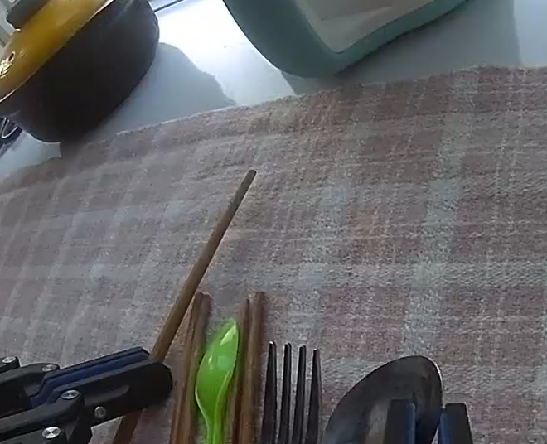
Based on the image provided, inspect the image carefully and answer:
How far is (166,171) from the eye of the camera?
30.5 cm

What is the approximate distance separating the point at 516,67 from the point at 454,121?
0.146 feet

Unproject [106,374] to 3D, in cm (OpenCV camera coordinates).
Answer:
(-7.0, 5.8, 19.3)

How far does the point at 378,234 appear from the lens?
20.0cm

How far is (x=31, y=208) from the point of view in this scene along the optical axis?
389 mm

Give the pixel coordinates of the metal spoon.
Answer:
(389, 393)

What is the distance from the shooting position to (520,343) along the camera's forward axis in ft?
0.48

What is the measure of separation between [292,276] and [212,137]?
123 mm

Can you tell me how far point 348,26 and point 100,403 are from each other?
203 mm

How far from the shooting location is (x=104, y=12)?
0.35m

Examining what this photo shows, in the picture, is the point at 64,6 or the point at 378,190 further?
the point at 64,6

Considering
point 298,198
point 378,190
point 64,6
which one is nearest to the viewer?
point 378,190

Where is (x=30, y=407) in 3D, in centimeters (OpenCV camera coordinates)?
(-10.6, 7.1, 18.6)

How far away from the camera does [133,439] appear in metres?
0.21

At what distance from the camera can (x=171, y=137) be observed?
0.32 meters

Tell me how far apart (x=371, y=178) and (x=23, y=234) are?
29.1 cm

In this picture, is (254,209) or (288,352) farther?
(254,209)

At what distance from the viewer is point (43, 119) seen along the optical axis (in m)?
0.39
